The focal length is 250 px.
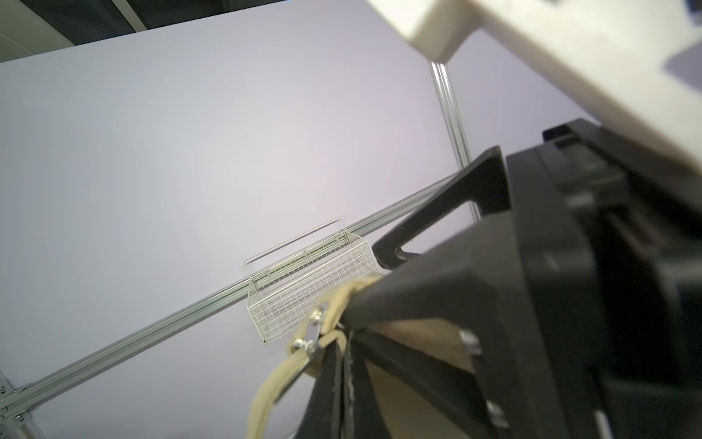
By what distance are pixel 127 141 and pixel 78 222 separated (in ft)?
0.59

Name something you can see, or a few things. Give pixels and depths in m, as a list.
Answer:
- small metal buckle (310, 338): 0.091 m

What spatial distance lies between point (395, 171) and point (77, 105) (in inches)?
27.95

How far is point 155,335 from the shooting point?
0.54 m

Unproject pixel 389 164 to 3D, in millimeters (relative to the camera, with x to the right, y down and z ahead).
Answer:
(126, -140, 698)

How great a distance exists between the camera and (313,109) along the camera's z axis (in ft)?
2.04

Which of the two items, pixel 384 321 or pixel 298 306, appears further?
pixel 298 306

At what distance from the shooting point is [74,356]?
19.93 inches

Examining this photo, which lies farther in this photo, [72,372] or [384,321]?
[72,372]

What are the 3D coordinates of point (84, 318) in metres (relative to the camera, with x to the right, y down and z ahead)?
(-0.539, 0.198, 0.507)

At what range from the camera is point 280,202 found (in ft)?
2.00

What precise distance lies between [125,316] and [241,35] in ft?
2.08

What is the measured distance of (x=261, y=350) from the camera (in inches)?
24.58

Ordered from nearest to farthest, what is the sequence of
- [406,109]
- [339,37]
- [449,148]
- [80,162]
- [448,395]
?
[448,395] < [80,162] < [339,37] < [406,109] < [449,148]

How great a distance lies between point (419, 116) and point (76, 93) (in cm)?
78.2

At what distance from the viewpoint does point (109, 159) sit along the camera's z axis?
19.78 inches

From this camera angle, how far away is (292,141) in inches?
24.01

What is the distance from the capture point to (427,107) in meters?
0.72
